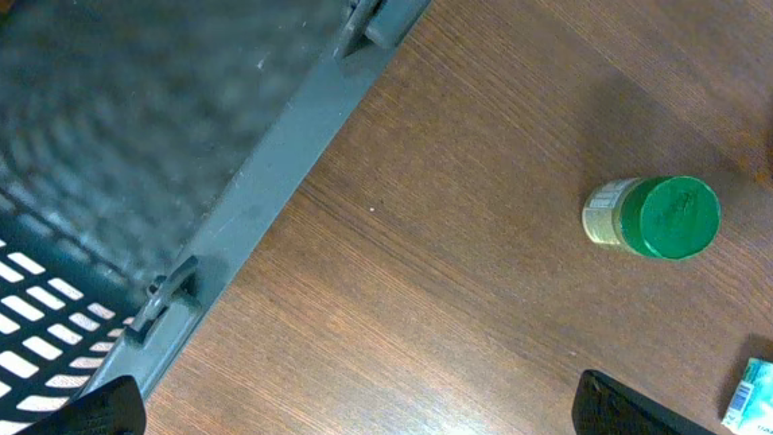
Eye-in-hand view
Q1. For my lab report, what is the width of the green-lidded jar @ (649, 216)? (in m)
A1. About 0.062 m

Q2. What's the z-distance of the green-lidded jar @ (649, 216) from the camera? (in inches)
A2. About 13.3 in

